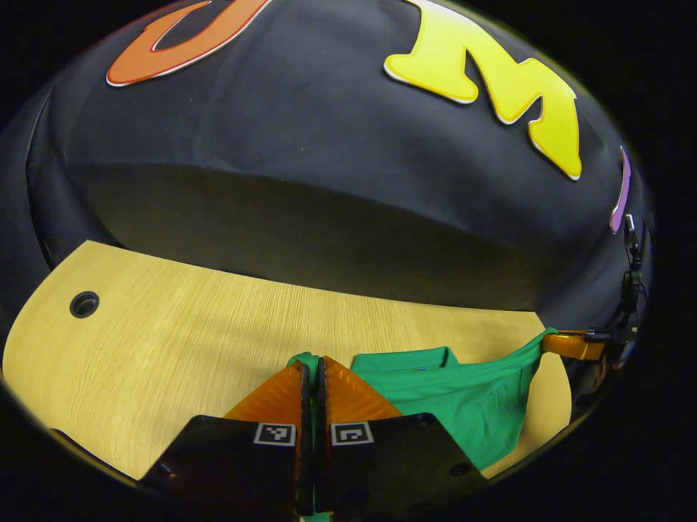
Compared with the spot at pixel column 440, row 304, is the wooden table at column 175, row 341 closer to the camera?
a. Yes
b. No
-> a.
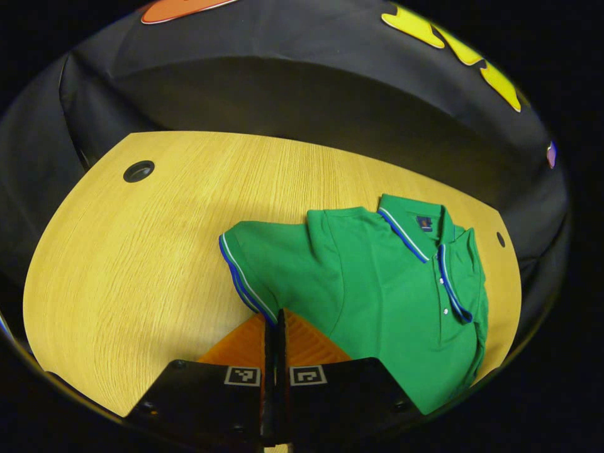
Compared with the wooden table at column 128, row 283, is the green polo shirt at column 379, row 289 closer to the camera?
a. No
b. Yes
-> a.
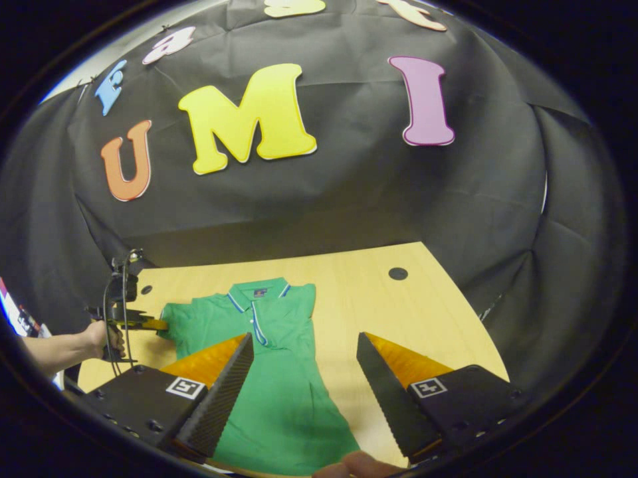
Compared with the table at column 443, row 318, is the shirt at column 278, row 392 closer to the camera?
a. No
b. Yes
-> b.
